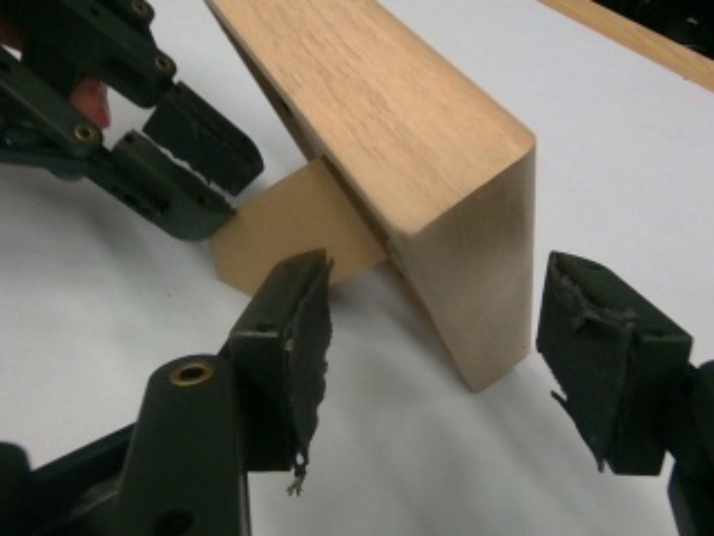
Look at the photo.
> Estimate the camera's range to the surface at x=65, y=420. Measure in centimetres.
Approx. 16.4 centimetres
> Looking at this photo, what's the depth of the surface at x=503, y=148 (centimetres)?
Approx. 7.6 centimetres
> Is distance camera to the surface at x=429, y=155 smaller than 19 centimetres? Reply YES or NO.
YES
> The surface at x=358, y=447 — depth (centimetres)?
Approx. 16.2 centimetres
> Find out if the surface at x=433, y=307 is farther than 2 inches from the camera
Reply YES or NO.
YES
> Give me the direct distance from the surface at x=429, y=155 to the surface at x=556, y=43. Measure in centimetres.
Approx. 33.2 centimetres
